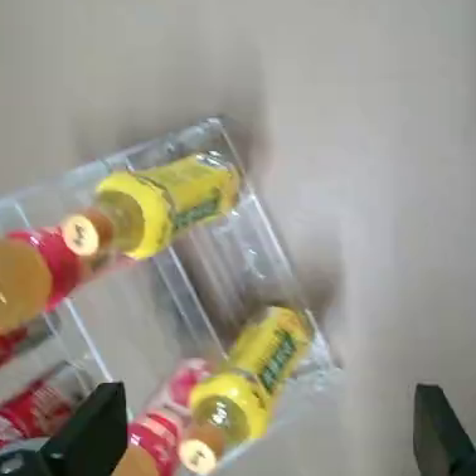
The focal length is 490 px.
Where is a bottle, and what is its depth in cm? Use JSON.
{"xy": [141, 208], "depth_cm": 36.6}
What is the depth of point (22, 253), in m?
0.344
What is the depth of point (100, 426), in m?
0.122
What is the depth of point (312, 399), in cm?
57.6
